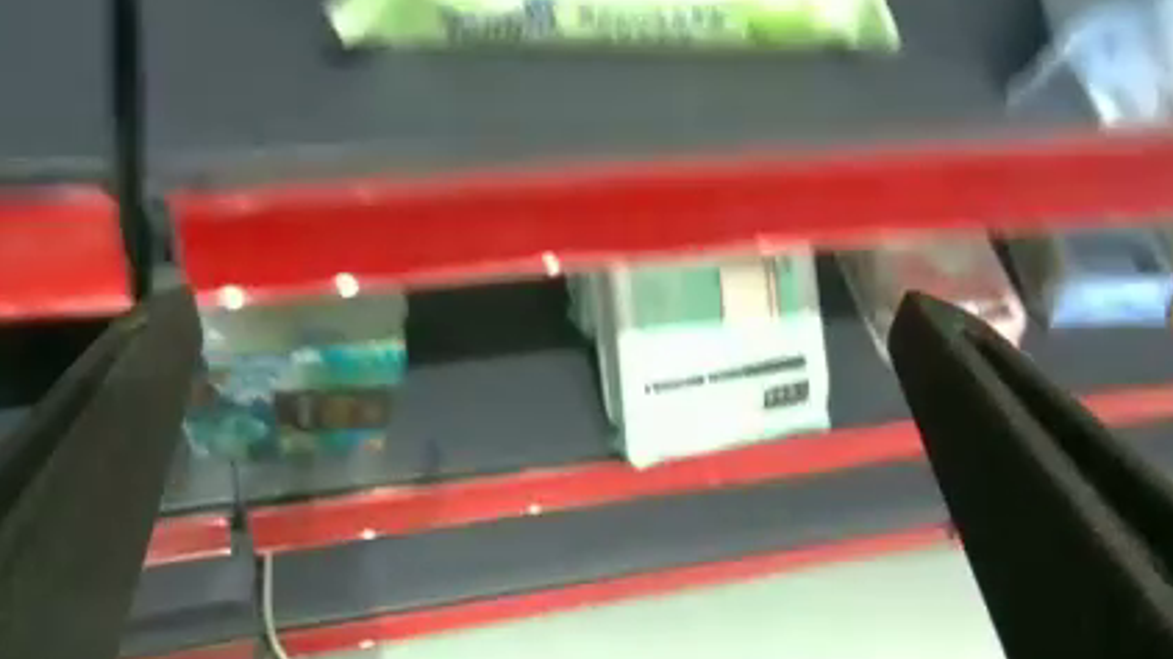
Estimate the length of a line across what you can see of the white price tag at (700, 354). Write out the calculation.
Physical size ~ 18.8 cm
Opposite edges: (598, 371), (823, 334)
Apparent size = sqrt((823 - 598)**2 + (371 - 334)**2) = 228 px
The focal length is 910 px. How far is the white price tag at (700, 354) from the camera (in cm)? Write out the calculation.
Distance from the camera = focal length * physical size / apparent size = 910 * 18.8 / 228 = 75.0 cm
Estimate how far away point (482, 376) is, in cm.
76.3
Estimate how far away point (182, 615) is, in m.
1.04
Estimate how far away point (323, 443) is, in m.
0.69
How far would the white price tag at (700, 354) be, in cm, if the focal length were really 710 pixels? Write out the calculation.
Distance from the camera = focal length * physical size / apparent size = 710 * 18.8 / 228 = 58.5 cm
